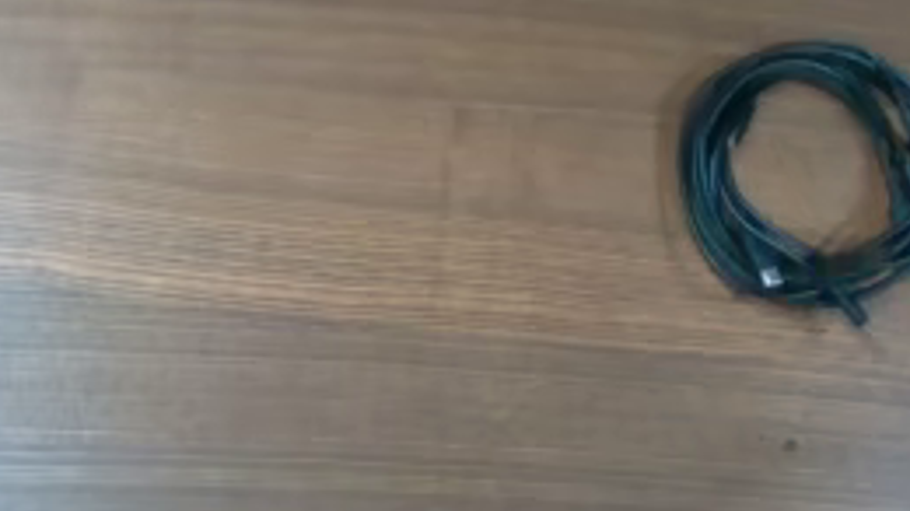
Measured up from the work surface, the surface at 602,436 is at zero centimetres.
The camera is forty-six centimetres above the work surface.
